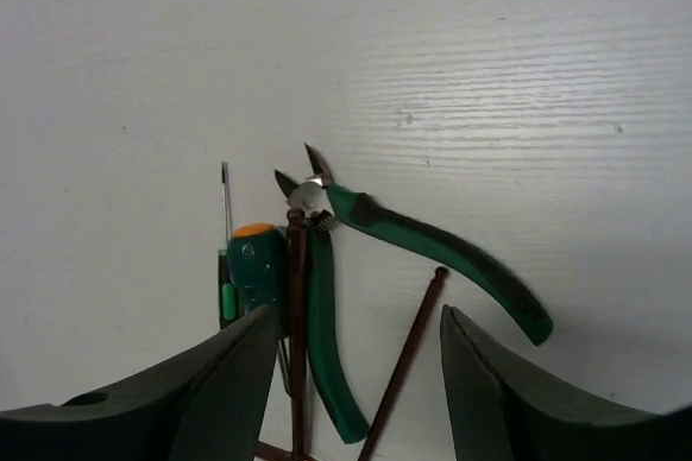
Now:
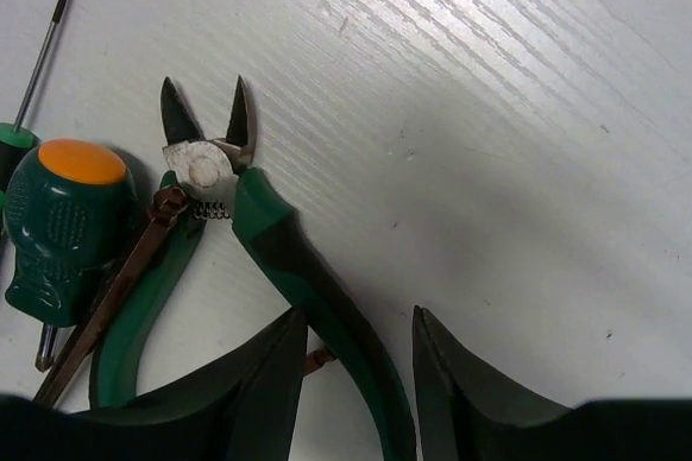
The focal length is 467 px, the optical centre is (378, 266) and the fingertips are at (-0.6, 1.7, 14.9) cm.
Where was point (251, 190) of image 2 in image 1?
[335, 192]
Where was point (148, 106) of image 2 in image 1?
[274, 192]
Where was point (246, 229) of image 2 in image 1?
[343, 215]
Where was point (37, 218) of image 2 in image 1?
[242, 267]
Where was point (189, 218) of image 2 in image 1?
[315, 232]
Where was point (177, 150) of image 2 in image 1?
[292, 196]
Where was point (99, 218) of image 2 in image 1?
[269, 251]
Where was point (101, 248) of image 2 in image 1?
[278, 269]
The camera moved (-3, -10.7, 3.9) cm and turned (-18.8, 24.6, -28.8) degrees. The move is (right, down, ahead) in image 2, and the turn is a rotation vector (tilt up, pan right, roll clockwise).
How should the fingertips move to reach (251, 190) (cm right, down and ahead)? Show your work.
Same point in image 1: (335, 192)
Lens distortion: small
Without the rotation = (335, 192) rotated by (18.8, -24.6, 28.8) degrees = (198, -72)
Shift in y = -72 − 190 = -262 px
Pixels from centre = -72 − 266 = -338 px
Depth = (focal length × move down − pixels from centre × move ahead) ÷ shift = (467 × (-10.7) − (-338) × 3.9) ÷ (-262) = (-4996.9 − (-1318.2)) ÷ (-262) = -3678.7 ÷ (-262) = 14.0 cm
Right of the camera = (x − centre x) × depth ÷ focal length = (251 − 378) × 14.0 ÷ 467 = -3.8 cm
Down from the camera = (y − centre y) × depth ÷ focal length = (190 − 266) × 14.0 ÷ 467 = -2.3 cm
Offset = (right, down, depth) − fingertips = (-3.8, -2.3, 14.0) − (-0.6, 1.7, 14.9) = (-3.2, -4.0, -0.9) cm
Would closing now pinch that exact spot? no
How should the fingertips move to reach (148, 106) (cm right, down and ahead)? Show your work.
Same point in image 1: (274, 192)
Lens distortion: small
Without the rotation = (274, 192) rotated by (18.8, -24.6, 28.8) degrees = (117, -134)
Shift in y = -134 − 106 = -240 px
Pixels from centre = -134 − 266 = -400 px
Depth = (focal length × move down − pixels from centre × move ahead) ÷ shift = (467 × (-10.7) − (-400) × 3.9) ÷ (-240) = (-4996.9 − (-1560)) ÷ (-240) = -3436.9 ÷ (-240) = 14.3 cm
Right of the camera = (x − centre x) × depth ÷ focal length = (148 − 378) × 14.3 ÷ 467 = -7.0 cm
Down from the camera = (y − centre y) × depth ÷ focal length = (106 − 266) × 14.3 ÷ 467 = -4.9 cm
Offset = (right, down, depth) − fingertips = (-7.0, -4.9, 14.3) − (-0.6, 1.7, 14.9) = (-6.4, -6.6, -0.6) cm
Would closing now pinch that exact spot? no
